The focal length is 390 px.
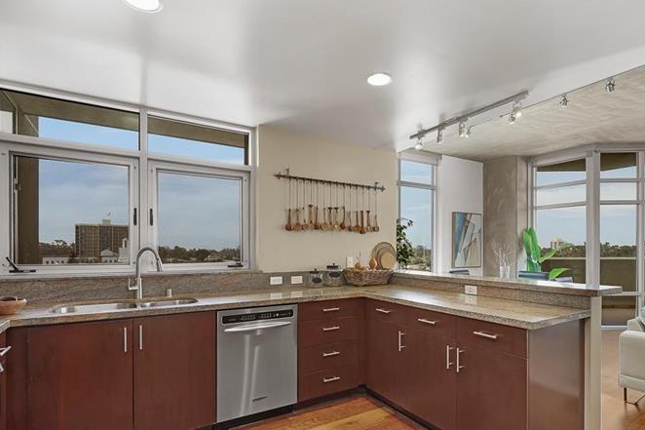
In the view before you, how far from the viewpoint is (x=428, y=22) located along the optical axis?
2.13m

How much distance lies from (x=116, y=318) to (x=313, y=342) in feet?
4.69

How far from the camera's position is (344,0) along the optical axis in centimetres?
195

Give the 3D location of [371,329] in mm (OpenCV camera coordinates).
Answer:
(426, 984, 3207)

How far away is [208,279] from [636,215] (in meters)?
6.44

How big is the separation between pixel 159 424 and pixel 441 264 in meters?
4.74

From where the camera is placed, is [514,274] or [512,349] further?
[514,274]

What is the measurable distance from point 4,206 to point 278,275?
83.4 inches

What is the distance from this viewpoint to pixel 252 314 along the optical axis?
2806 millimetres

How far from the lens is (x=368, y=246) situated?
4.36m

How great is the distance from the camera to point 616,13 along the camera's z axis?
198 cm

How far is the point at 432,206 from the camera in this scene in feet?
20.3

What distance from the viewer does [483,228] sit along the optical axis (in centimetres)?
682

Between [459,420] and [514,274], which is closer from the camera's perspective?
[459,420]

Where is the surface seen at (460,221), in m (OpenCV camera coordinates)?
(2.32, 0.14, 6.43)

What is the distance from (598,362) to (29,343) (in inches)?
128

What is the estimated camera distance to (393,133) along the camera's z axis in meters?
3.97

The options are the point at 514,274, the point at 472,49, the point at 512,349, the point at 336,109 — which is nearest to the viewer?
the point at 512,349

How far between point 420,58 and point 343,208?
1.99 m

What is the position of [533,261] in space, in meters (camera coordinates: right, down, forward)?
(3.57, 0.81, 6.37)

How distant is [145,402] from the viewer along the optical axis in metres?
2.39

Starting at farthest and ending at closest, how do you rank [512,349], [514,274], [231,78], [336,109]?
[514,274] → [336,109] → [231,78] → [512,349]
